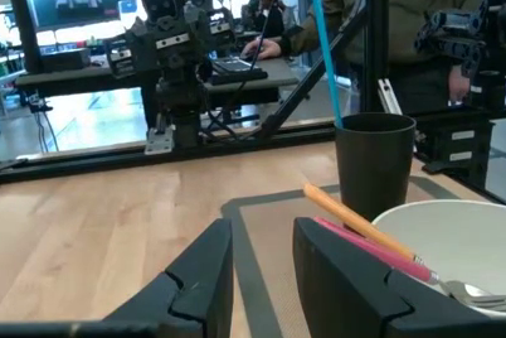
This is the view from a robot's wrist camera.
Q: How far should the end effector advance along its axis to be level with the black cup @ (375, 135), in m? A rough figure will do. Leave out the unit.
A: 0.26
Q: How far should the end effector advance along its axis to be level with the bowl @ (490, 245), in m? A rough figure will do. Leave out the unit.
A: 0.20
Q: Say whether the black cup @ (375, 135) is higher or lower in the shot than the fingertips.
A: higher
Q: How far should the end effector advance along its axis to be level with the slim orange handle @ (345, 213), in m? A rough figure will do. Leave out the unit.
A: 0.18
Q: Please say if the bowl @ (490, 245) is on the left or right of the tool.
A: right
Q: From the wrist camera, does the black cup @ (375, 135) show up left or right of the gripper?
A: right
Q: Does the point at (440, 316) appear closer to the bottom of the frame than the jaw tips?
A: yes
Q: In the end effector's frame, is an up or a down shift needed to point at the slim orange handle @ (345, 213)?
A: down
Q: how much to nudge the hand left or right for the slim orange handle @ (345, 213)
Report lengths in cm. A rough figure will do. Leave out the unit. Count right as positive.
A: 8
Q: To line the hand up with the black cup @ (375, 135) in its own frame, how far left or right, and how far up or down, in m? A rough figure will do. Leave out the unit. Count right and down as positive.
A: 0.13, 0.05
